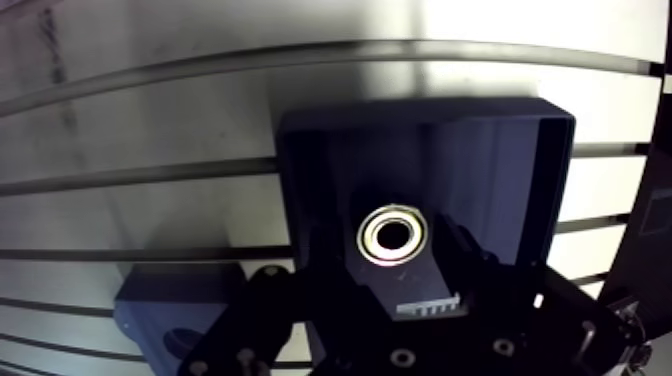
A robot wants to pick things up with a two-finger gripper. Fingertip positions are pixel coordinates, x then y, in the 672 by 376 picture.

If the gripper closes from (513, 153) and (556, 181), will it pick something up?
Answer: Yes

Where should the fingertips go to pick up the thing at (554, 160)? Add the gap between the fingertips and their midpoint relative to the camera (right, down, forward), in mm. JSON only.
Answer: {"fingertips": [[442, 164], [518, 44]], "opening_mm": 65, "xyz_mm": [70, -38, 155]}

